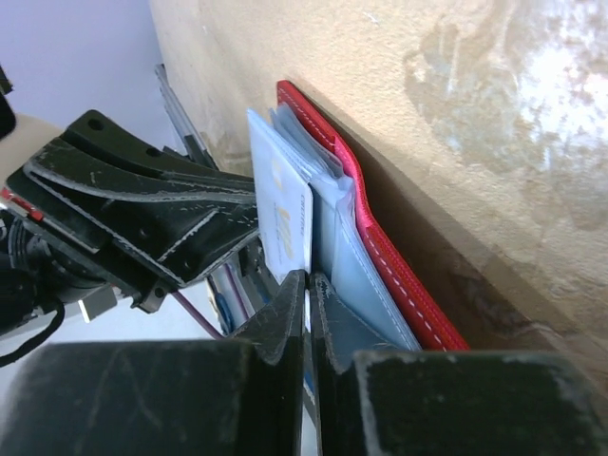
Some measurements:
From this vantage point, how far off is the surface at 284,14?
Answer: Around 14.3 centimetres
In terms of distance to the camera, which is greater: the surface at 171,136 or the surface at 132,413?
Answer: The surface at 171,136
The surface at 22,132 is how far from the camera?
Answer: Around 18.8 centimetres
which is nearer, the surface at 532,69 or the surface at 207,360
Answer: The surface at 207,360
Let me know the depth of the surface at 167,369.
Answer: Around 3.2 centimetres
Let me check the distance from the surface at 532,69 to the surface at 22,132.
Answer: Around 22.5 centimetres
